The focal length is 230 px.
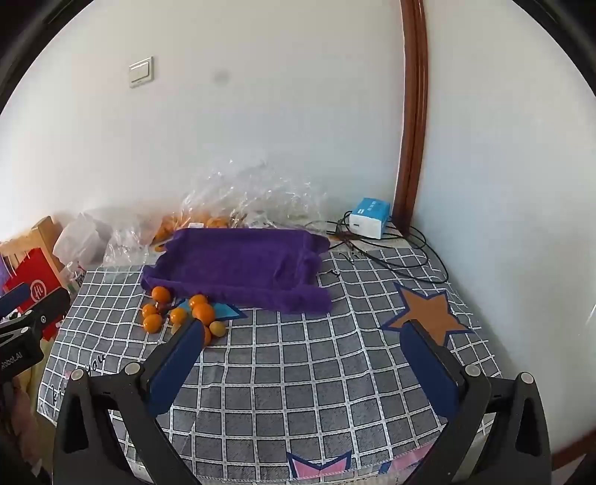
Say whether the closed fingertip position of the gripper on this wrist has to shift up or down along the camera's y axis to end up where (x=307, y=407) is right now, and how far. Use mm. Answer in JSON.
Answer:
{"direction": "down", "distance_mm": 167}

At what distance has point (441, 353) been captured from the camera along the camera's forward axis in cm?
7.4

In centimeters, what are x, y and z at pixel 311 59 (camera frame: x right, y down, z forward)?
(2.4, -52.4, 45.6)

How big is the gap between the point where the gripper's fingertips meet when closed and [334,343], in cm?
24.0

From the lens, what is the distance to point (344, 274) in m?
0.469

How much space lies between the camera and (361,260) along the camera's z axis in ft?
1.682

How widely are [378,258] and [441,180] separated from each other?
28.4 cm

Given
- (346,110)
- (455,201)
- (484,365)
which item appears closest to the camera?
(484,365)

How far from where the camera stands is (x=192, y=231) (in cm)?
55.4

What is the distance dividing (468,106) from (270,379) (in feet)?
2.207

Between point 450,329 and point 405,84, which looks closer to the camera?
point 450,329

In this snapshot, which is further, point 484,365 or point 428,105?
point 428,105

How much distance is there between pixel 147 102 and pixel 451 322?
36.79 inches

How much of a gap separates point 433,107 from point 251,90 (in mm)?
502

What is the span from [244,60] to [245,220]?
45.3 cm

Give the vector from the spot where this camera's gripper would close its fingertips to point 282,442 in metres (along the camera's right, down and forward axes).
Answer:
(-0.026, 0.200, 0.088)

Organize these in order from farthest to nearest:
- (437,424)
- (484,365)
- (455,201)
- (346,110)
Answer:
1. (346,110)
2. (455,201)
3. (484,365)
4. (437,424)

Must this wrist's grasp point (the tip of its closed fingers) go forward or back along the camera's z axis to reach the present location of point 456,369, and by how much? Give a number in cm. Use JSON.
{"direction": "back", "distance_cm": 6.6}

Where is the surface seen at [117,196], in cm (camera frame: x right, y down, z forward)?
(-64.4, -19.9, 58.7)

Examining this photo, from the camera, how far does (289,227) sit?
59.0 cm

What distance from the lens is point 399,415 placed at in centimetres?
23.2

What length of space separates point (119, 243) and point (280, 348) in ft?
1.720

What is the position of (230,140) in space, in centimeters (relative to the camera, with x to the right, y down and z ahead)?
(-20.2, -31.8, 56.5)

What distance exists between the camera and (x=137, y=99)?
430 millimetres

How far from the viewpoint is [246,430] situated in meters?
0.226

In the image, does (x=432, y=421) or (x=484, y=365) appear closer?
(x=432, y=421)

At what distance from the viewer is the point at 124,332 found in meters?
0.323
